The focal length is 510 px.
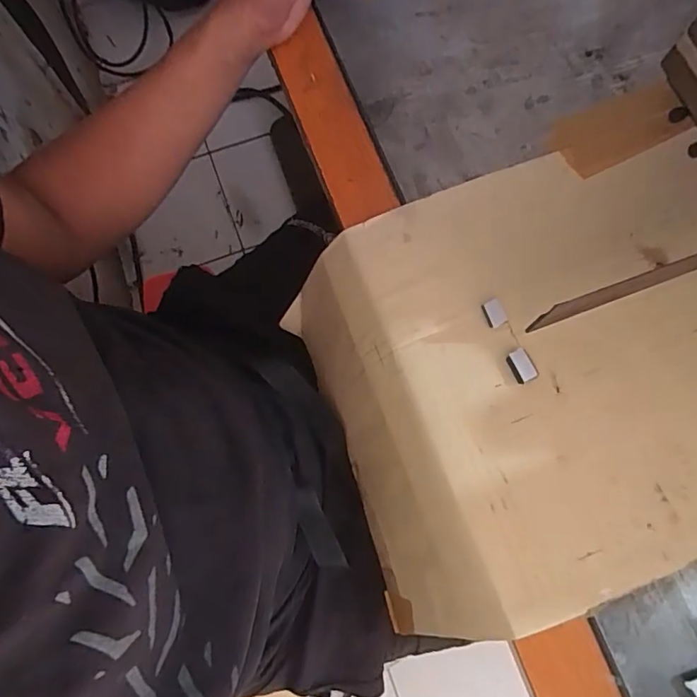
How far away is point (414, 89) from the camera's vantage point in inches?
16.90

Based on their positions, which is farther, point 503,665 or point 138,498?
point 503,665

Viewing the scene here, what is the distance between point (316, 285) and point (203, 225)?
37.90 inches

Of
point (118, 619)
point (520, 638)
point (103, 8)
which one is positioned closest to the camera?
point (118, 619)

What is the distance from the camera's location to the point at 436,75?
435 mm

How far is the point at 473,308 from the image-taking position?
1.231ft

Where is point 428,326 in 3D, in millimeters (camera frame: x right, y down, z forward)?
(59, -16, 373)

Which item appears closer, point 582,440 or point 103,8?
point 582,440

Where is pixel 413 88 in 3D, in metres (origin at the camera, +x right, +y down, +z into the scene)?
(0.055, -0.219, 0.429)

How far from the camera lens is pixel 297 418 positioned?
0.436 metres

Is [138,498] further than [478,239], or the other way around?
[478,239]

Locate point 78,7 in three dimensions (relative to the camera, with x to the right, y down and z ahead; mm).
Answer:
(-782, -989, 1476)

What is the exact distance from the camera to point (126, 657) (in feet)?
0.799

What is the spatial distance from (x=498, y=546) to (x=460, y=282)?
186mm

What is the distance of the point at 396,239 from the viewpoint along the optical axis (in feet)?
1.293

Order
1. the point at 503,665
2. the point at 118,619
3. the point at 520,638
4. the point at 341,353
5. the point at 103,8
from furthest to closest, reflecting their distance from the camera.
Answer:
the point at 103,8 → the point at 503,665 → the point at 341,353 → the point at 520,638 → the point at 118,619

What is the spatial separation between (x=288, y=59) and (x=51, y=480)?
393mm

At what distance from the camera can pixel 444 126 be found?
0.419m

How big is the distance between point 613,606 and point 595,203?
28.9cm

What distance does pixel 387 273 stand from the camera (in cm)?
38.8

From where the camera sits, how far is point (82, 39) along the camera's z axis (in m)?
1.433

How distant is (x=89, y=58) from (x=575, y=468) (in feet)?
5.325

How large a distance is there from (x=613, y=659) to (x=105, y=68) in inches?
66.62
